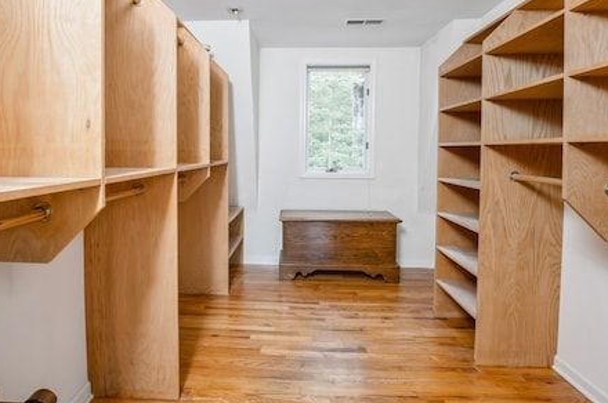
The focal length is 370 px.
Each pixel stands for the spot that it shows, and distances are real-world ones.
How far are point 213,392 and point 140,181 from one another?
1040 mm

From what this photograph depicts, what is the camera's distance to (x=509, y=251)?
2076 millimetres

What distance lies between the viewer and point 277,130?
3647 millimetres

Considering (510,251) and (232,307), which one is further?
(232,307)

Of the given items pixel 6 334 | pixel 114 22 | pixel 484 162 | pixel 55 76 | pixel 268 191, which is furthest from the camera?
pixel 268 191

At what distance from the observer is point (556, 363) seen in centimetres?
213

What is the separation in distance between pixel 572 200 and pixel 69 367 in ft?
6.95

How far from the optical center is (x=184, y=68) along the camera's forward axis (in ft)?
6.64

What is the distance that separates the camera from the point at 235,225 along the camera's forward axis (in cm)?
355

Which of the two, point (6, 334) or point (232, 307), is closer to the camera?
point (6, 334)

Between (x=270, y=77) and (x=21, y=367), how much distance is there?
3.00 metres

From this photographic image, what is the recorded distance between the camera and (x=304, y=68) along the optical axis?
356cm

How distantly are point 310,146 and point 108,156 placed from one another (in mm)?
2463

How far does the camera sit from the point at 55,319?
1.42 meters

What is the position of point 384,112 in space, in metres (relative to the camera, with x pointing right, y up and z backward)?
(0.78, 0.90, -3.68)

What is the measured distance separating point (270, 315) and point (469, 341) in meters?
1.24

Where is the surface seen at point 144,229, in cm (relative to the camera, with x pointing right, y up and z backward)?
(-71, -12, -160)

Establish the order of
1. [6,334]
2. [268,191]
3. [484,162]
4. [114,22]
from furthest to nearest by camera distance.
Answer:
1. [268,191]
2. [484,162]
3. [114,22]
4. [6,334]

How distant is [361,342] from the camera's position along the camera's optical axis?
2324 millimetres

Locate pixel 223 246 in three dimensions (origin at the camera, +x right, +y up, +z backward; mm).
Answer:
(-654, -342, -2926)

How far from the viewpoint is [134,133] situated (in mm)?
1469

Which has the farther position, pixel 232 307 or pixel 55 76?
pixel 232 307

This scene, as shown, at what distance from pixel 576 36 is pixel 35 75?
1.83 meters
